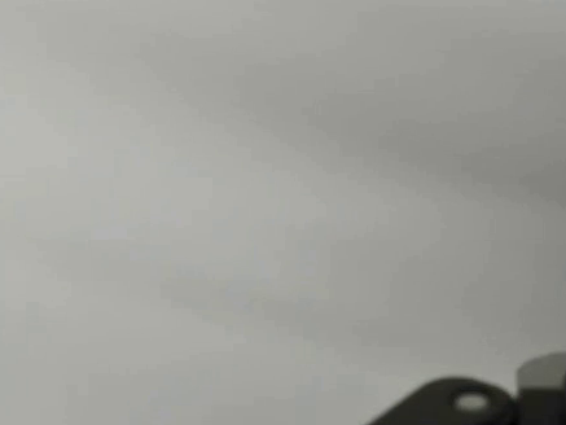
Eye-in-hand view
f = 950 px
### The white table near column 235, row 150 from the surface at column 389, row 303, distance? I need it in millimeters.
Estimated: 69 millimeters.

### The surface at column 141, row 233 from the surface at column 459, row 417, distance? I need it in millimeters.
Estimated: 209 millimeters.

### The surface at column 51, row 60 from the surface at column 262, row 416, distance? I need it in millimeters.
Estimated: 135 millimeters.

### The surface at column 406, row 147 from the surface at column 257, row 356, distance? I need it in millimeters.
Estimated: 93 millimeters.

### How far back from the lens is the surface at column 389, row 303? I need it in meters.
Its depth is about 0.306 meters.

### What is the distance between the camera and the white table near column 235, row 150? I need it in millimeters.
Maybe 292 millimeters.

